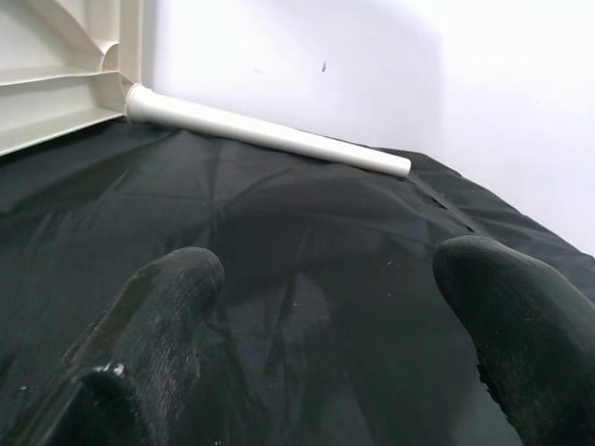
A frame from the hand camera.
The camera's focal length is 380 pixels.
What's the depth to the point at column 272, row 121, in inches? Leave out the unit.
22.6
What's the straight distance from the point at column 272, row 121 over to the point at column 440, row 62, in inches? Leave out the unit.
11.1
delta depth the point at column 439, row 79 vs the point at column 153, row 181, in inches? Leave out the unit.
10.9
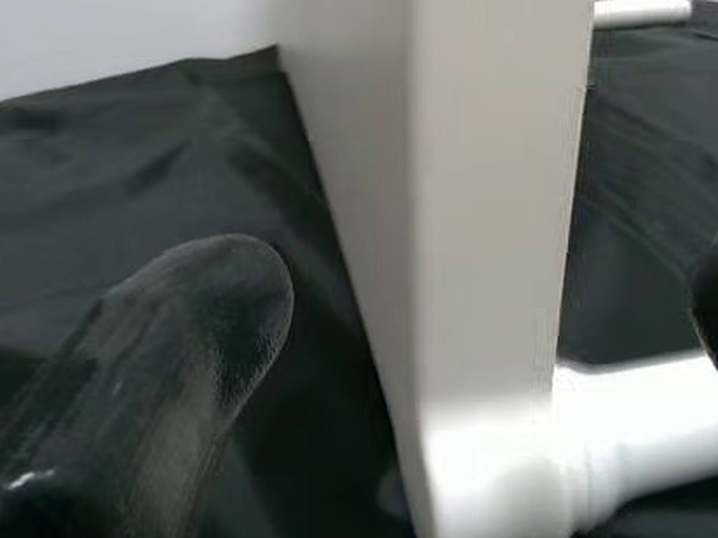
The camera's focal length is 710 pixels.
What's the depth to the point at column 570, row 33, in inches? Leave out the unit.
5.5
What's the straight distance from the point at column 354, row 530 over to the point at column 555, row 164, in inches? Leave out the unit.
4.9
delta depth the point at column 354, row 530 vs the point at column 152, row 340, in inches? Leave out the unit.
5.6
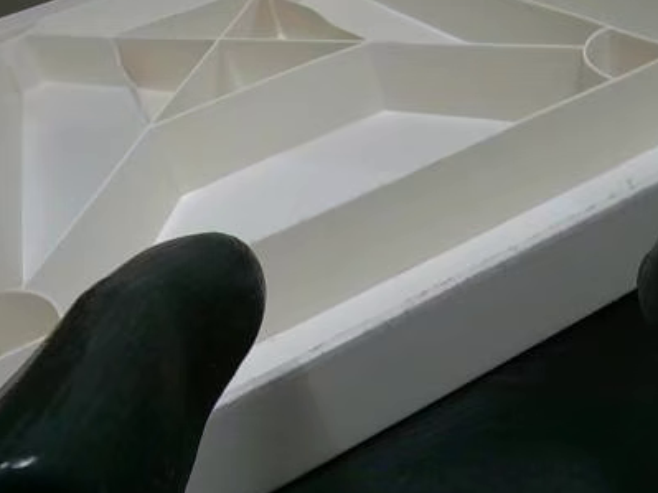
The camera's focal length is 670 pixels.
What's the depth to the point at column 210, row 406, in inches? Leave out the unit.
3.6
What's the straight distance from the point at column 554, row 192 over to the point at column 248, row 289, in inches? Leave out the unit.
5.4
delta depth the point at column 373, row 109 vs the point at column 554, row 192, in inches? Leave out the unit.
3.7
